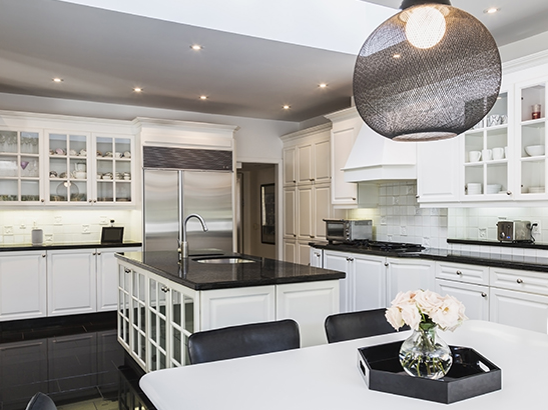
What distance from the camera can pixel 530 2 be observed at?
3.38 m

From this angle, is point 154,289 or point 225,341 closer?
point 225,341

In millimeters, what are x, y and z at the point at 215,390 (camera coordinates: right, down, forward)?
(-162, 518, 1322)

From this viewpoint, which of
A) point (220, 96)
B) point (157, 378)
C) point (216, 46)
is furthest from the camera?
point (220, 96)

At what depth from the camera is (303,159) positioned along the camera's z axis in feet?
22.2

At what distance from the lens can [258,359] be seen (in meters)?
1.60

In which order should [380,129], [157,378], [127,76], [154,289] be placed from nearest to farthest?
[157,378] < [380,129] < [154,289] < [127,76]

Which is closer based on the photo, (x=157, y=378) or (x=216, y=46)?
(x=157, y=378)

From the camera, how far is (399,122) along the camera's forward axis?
5.21ft

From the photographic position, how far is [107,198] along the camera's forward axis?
5942mm

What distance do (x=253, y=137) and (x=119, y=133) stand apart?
1.99 meters

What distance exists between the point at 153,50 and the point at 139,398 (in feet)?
9.16

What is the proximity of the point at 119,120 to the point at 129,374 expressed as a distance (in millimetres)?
3407

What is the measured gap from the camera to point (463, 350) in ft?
4.83

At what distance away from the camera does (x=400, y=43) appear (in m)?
1.51

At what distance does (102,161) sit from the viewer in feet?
19.5

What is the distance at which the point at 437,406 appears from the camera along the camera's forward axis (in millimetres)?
1196

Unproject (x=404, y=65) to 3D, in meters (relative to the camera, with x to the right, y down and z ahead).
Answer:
(0.42, -0.45, 1.50)

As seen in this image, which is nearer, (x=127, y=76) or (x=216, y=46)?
(x=216, y=46)

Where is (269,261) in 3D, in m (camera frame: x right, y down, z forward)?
(-0.03, 0.41, 3.44)

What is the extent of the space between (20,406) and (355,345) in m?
2.47

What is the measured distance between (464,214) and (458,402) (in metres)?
3.62

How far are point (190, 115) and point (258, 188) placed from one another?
7.53 feet
